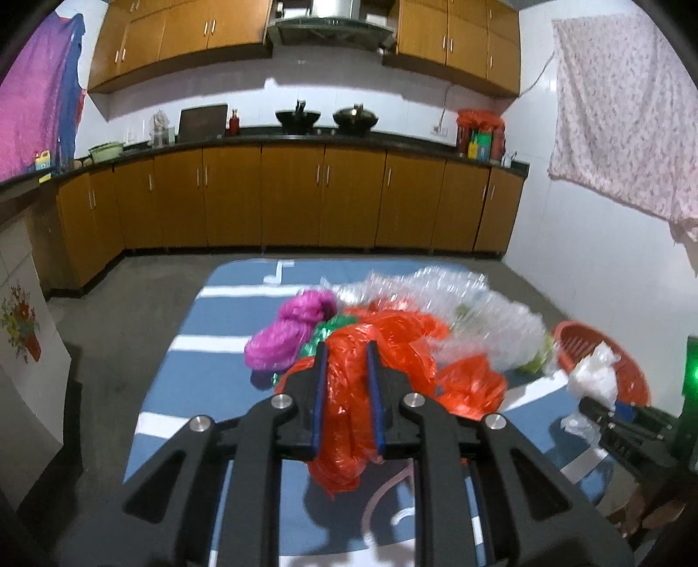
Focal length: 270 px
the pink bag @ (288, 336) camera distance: 273 millimeters
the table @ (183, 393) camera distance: 235 millimeters
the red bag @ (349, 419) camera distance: 101 millimeters
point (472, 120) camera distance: 1737 millimeters
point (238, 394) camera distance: 250 millimeters
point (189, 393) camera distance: 238 millimeters
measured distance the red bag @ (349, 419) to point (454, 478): 61 millimeters
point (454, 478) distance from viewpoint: 46 millimeters
